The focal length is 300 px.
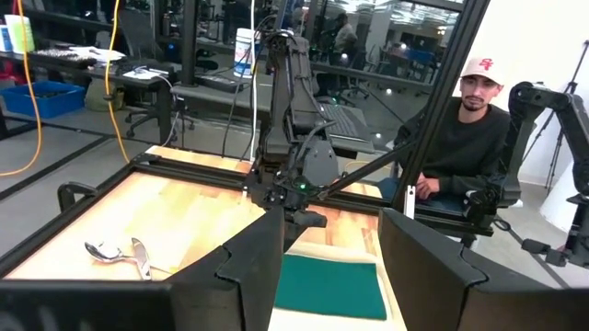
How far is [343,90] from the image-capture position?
364.6 centimetres

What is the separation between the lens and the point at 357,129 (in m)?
1.24

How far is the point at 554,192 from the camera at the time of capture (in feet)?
9.54

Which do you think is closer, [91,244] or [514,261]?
[91,244]

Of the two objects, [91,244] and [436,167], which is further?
[436,167]

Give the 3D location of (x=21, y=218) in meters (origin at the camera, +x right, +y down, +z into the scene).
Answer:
(-1.640, 0.296, 1.756)

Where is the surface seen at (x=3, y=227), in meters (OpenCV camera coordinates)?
(-1.660, 0.333, 1.669)

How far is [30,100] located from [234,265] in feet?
12.47

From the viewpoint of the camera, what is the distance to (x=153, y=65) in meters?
2.18

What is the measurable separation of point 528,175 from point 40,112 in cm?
521.5

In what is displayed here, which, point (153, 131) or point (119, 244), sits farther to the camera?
point (153, 131)

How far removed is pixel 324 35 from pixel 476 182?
105.13 inches

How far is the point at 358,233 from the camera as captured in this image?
742mm

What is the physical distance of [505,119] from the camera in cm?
138.9

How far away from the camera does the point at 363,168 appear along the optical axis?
2.554ft

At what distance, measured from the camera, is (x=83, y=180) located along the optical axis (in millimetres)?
2176

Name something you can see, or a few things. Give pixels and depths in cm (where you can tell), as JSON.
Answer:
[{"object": "pale cap", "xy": [484, 68], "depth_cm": 131.0}, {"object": "blue bin", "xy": [41, 96]}]

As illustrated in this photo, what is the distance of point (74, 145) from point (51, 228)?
2541mm
